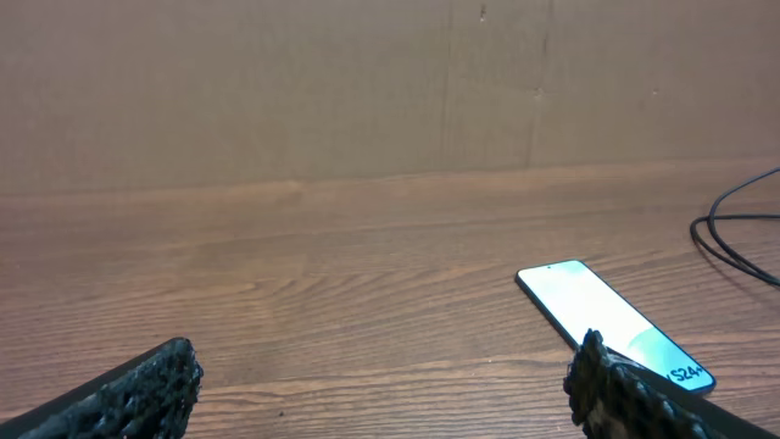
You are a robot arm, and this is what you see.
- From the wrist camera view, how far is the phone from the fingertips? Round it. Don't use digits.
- thirty-one centimetres
